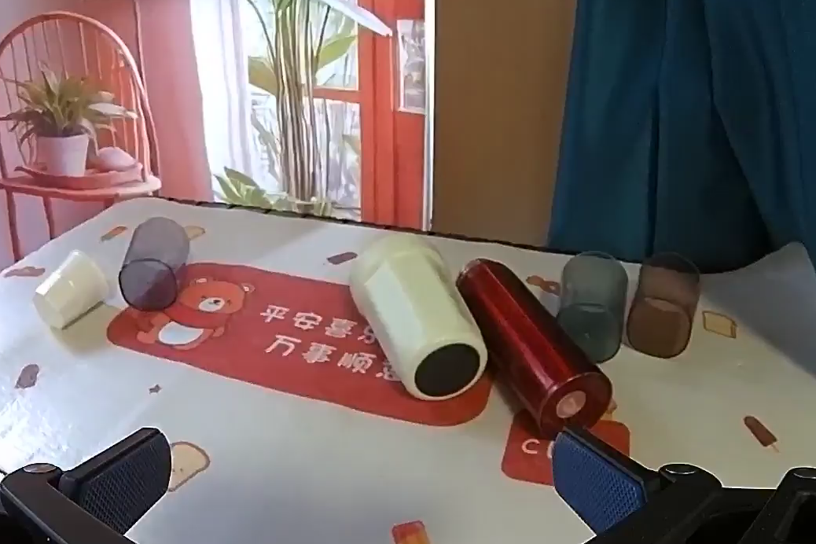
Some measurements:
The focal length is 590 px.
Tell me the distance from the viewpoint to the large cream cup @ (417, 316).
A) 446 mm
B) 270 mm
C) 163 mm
A
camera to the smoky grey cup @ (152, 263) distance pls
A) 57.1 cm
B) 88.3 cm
A
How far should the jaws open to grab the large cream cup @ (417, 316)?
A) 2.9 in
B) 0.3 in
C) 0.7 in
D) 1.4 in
A
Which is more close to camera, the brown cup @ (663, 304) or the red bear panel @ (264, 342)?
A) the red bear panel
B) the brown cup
B
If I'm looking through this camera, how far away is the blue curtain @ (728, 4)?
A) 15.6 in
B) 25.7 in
A
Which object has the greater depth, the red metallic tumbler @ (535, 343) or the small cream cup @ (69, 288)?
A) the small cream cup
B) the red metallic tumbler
A
